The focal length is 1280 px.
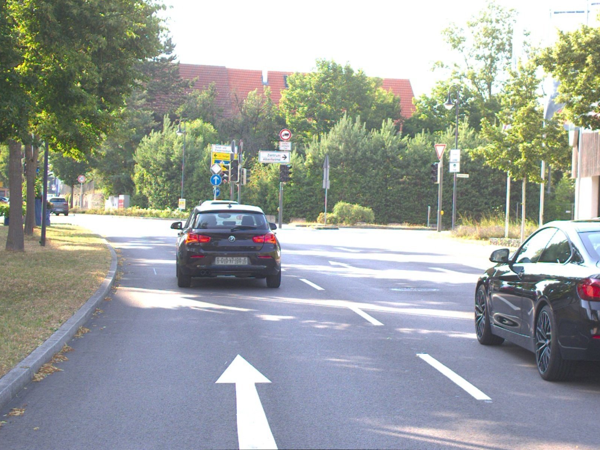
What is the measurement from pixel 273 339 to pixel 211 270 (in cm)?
716

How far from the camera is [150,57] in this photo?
96.0 feet

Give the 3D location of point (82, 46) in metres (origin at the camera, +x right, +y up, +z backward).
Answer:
(-3.10, 2.53, -18.34)

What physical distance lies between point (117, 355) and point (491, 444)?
5300mm

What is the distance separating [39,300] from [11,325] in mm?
2908

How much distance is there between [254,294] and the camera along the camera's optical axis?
20416 millimetres

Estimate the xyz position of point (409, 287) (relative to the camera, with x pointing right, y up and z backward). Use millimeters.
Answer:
(1956, -1107, -22990)

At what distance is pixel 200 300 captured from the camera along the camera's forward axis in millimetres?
19201

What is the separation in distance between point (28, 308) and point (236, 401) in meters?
6.69

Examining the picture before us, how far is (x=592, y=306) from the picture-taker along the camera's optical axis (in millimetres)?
9989

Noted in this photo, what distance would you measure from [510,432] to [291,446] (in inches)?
60.1

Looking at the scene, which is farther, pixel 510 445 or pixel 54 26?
pixel 54 26

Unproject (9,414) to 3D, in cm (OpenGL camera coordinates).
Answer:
(-206, -133, -910)

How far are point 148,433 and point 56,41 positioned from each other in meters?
10.9

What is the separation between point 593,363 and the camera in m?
10.4

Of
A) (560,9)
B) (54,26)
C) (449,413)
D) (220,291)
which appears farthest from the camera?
(560,9)

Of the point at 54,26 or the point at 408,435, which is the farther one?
the point at 54,26

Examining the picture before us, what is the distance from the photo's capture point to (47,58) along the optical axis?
856 inches

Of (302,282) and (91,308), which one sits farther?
(302,282)

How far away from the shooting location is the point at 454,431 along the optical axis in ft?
28.3

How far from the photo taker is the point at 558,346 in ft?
35.8

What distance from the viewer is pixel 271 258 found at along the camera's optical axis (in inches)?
819

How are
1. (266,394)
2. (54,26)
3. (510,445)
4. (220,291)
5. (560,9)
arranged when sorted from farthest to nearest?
1. (560,9)
2. (220,291)
3. (54,26)
4. (266,394)
5. (510,445)
